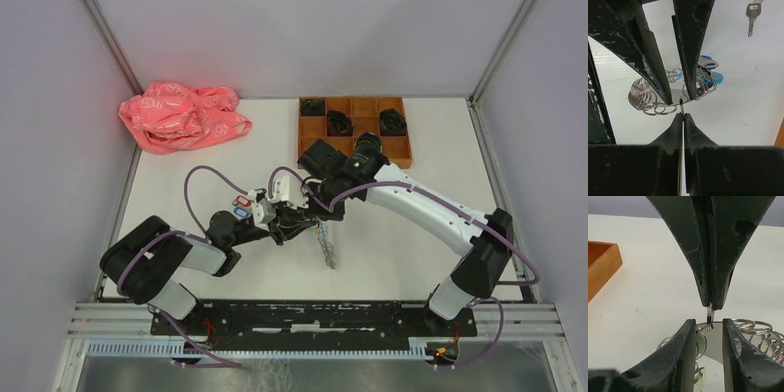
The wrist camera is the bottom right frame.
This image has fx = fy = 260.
Looking at this photo, what's the depth of pixel (748,285)? Roughly is fine.
The depth is 449 millimetres.
Which object has the greater depth, pixel (744,373) or pixel (633,346)?
Pixel (633,346) sits farther back.
what is the distance from camera to pixel (665,239) minus the distance to pixel (601,313)
Roughly is fine.
Around 185 millimetres, I think.
I need the depth offset of pixel (617,218) relative to pixel (621,290), please. Roughly is fine.
Just about 263 millimetres.
